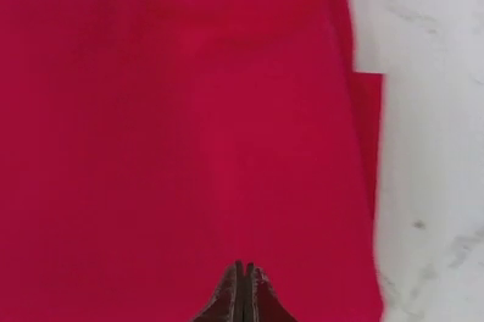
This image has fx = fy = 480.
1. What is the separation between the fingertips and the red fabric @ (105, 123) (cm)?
11.4
